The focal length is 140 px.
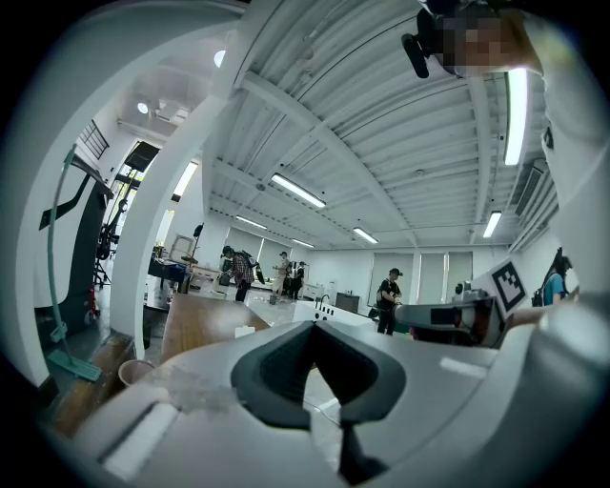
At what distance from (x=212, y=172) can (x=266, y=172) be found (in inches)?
47.54

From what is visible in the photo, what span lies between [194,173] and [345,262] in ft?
23.74

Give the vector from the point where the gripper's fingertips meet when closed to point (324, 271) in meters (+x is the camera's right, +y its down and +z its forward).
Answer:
(0.622, 0.895, 5.845)

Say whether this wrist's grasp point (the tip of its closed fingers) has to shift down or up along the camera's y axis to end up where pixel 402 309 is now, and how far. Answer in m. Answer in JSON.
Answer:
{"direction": "down", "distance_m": 0.030}

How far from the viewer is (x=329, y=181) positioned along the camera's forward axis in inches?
99.68

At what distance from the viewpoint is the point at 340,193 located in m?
2.83

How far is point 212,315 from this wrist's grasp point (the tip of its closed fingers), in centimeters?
94.5

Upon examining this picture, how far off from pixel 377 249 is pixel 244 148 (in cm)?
495.2

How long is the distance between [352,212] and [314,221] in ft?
4.52

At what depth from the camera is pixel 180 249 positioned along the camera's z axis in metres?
4.43

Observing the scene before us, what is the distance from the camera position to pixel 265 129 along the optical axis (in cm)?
164.1

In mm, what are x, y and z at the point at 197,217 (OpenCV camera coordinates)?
(-4403, -1216, 4811)

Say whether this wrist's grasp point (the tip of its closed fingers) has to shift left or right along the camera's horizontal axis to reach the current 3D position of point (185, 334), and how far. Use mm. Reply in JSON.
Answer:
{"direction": "left", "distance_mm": 547}

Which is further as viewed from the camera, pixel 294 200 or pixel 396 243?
pixel 396 243

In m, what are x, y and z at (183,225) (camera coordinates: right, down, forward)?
(-4.874, -0.898, 4.520)

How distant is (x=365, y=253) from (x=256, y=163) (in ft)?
14.98

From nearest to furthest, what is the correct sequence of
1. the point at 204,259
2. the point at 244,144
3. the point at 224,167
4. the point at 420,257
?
the point at 244,144
the point at 224,167
the point at 420,257
the point at 204,259

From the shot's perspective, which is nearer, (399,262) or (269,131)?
(269,131)

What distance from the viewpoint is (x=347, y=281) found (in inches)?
213.28

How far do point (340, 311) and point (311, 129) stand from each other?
2.87 meters

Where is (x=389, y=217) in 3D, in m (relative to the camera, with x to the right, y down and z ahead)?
(1.976, -0.763, 3.273)

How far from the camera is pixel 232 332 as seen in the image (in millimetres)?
639

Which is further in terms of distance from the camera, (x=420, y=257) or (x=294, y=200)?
(x=420, y=257)

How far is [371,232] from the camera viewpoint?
4.29 meters

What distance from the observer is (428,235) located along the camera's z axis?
3548 mm

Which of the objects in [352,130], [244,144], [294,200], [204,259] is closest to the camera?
[352,130]

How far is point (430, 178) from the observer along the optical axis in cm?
176.7
